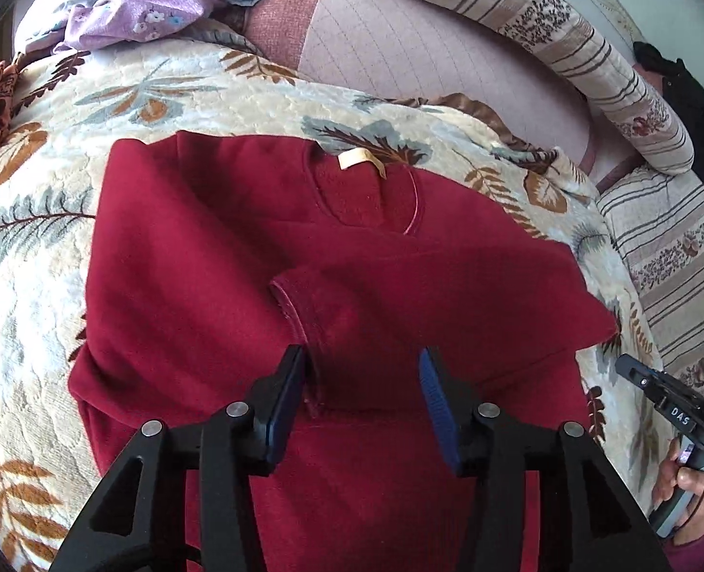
Query: Could you tell me how far apart the surface at x=112, y=225 and the surface at x=359, y=234 really are? Tell me briefly.
Result: Around 0.157 metres.
Query: I wonder if the surface at x=326, y=366 is further away from the camera than the surface at x=359, y=234.
Result: no
Query: How far do you reckon the surface at x=277, y=319 is from the surface at x=326, y=366? Tell me briefly.
Result: I get 0.030 metres.
Query: How far into the scene is the surface at x=131, y=133, counting from the camera? Tell me briefly.
Result: I'd estimate 0.182 metres.
Query: Which has the larger depth value, the surface at x=112, y=225 or the surface at x=563, y=332? Tell me briefly.
Result: The surface at x=563, y=332 is the more distant one.
